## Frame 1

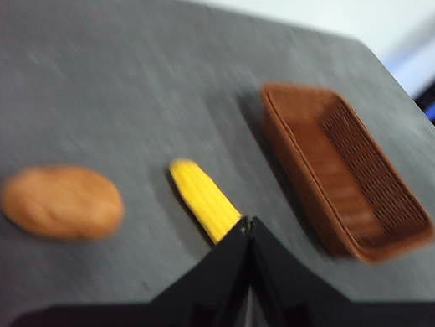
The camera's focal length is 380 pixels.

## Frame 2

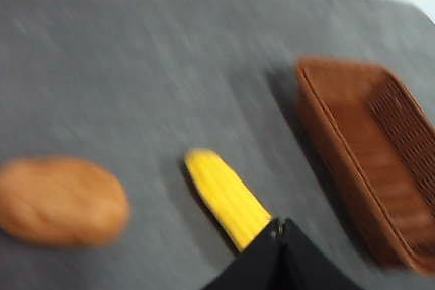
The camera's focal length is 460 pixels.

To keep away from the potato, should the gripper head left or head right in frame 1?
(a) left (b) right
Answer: (b) right
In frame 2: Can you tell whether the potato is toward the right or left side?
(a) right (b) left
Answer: (b) left
